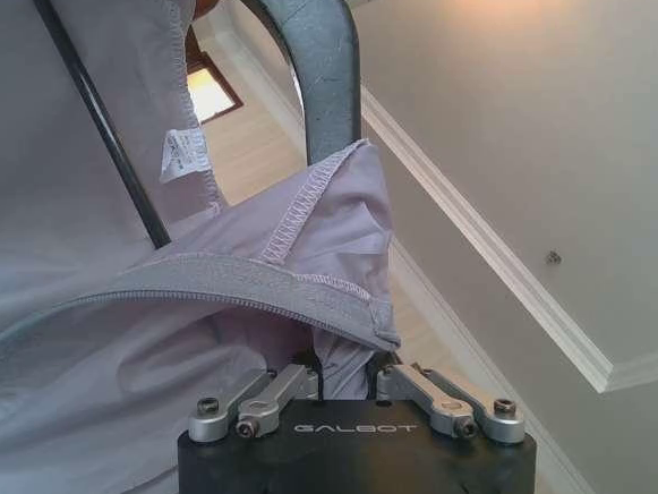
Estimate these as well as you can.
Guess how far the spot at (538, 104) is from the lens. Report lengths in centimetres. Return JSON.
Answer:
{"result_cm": 208.5}
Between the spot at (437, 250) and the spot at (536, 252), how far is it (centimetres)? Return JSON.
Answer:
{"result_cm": 90.0}
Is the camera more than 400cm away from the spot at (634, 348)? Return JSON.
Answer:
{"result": false}
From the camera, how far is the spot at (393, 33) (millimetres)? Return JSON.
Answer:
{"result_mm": 2768}
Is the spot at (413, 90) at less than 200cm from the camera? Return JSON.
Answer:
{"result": false}
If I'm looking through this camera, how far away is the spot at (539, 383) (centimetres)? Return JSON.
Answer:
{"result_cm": 306.1}
